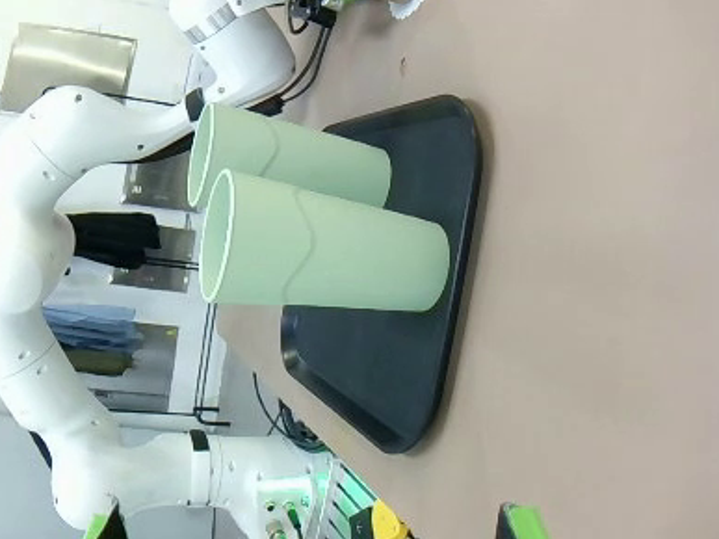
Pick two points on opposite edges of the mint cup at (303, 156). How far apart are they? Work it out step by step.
True size: about 16.6 cm
Edges: (190, 156), (387, 156)
Apparent size = 387 - 190 = 197 px
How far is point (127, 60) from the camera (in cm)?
397.7
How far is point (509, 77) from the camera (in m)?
0.401
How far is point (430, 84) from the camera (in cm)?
50.4
